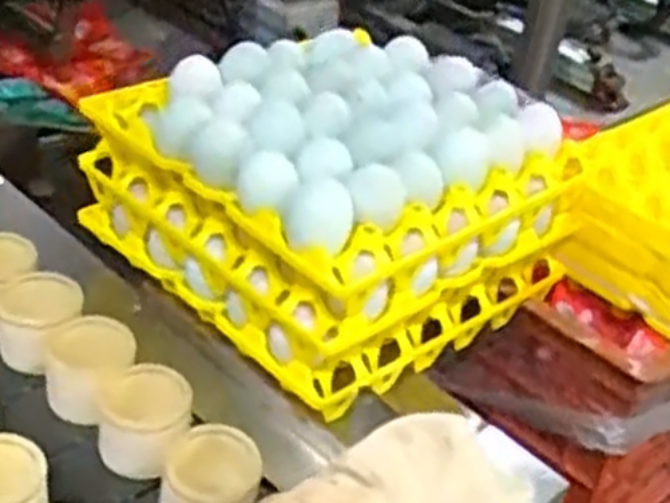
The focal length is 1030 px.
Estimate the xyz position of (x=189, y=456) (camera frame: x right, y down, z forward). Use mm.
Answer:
(-93, 131, 653)

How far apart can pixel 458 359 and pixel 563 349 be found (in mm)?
93

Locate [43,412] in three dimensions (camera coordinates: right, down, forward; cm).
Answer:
(-20.4, 11.3, 71.5)

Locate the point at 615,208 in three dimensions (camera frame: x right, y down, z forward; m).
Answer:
(0.230, -0.036, 0.846)

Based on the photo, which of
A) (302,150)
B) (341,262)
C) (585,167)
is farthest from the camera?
(585,167)

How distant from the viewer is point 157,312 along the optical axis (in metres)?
0.83

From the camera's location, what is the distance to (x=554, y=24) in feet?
5.69

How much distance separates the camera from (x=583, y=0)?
232.9cm

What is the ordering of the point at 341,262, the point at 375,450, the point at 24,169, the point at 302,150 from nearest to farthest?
the point at 375,450 → the point at 341,262 → the point at 302,150 → the point at 24,169

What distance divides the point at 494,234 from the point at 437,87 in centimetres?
16.4

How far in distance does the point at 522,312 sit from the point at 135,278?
32.0 centimetres

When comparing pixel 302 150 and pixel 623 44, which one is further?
pixel 623 44

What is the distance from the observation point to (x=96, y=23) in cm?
199.8

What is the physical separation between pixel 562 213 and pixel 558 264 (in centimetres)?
6.9

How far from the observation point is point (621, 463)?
89.4 cm

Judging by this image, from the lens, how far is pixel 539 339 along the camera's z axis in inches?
34.73

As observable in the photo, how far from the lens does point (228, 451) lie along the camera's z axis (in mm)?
662

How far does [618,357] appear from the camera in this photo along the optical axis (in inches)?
32.35

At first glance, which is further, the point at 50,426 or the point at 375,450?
the point at 50,426

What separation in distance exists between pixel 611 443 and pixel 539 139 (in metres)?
0.25

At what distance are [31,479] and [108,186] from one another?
274mm

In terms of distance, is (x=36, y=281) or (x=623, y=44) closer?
(x=36, y=281)

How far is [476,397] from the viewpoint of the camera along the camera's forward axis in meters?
0.92
